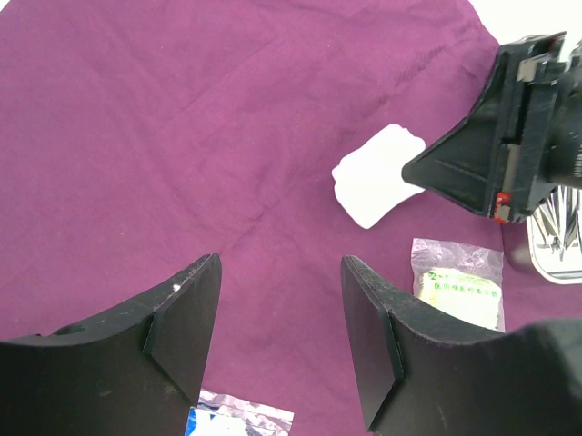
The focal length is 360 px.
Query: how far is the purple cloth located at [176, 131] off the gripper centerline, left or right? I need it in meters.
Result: Left by 0.10 m
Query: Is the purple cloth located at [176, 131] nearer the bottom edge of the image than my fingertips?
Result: No
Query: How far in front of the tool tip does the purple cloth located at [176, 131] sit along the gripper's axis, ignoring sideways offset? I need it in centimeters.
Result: 19 cm
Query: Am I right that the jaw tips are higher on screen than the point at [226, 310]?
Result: Yes
